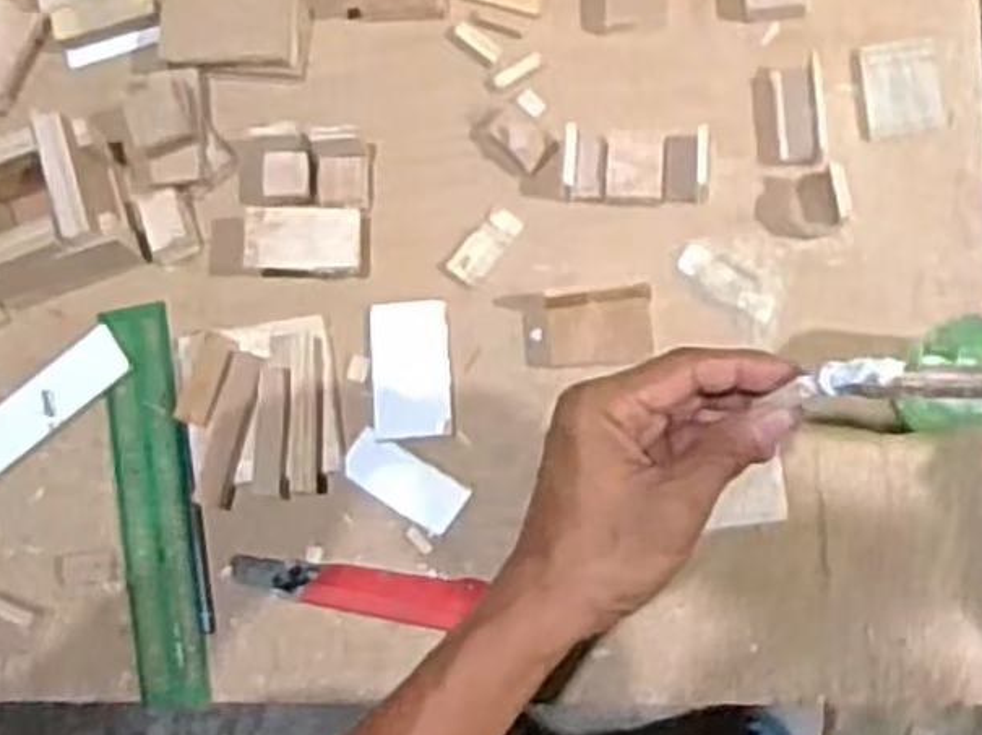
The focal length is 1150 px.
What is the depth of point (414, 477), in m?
0.70
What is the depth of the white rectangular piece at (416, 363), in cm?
71.4
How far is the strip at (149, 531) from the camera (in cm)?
72.9
